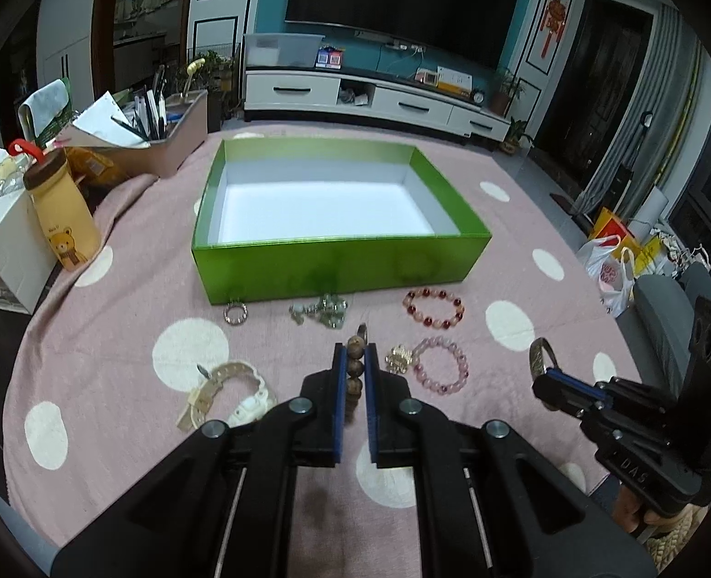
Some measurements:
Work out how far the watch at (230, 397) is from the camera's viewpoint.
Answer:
roughly 191 millimeters
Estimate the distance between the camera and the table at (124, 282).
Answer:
roughly 224 millimeters
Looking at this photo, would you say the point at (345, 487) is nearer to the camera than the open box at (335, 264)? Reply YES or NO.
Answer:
YES
